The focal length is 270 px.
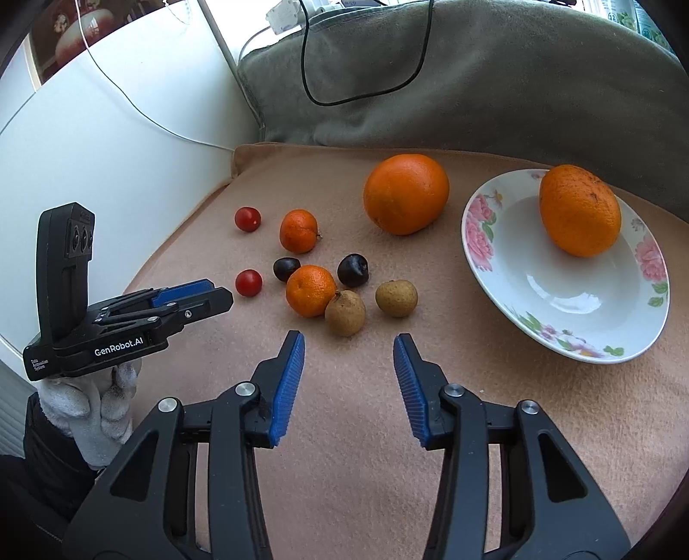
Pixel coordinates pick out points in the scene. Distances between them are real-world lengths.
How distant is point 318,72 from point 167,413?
35.7cm

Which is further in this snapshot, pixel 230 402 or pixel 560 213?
pixel 560 213

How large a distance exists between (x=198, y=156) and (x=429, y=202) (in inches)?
15.29

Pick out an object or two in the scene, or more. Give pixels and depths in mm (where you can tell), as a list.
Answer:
- flowered plate [537, 275]: 151 mm
- white wall [107, 150]
- tan cloth [345, 474]: 115 mm

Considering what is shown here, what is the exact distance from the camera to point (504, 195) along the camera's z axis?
0.18 meters

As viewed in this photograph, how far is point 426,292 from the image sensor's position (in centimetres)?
18.0

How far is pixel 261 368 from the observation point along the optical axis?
0.09 meters

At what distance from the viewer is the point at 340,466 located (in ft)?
0.39

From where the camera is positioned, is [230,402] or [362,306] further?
[362,306]

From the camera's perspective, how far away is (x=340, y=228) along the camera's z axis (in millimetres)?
252

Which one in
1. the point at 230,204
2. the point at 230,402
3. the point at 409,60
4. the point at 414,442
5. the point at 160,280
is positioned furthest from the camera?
the point at 230,204

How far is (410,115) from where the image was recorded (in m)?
0.24

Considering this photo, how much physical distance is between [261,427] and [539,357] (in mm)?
152

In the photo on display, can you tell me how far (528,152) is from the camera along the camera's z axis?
0.20 metres

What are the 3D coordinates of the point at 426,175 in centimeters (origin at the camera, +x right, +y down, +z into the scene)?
(6.1, -7.3, 18.6)

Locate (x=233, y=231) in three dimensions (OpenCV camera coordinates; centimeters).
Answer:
(-14.4, -5.2, 31.6)

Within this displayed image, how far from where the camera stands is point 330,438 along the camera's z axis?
0.435 feet

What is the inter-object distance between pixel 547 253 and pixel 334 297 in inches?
6.42
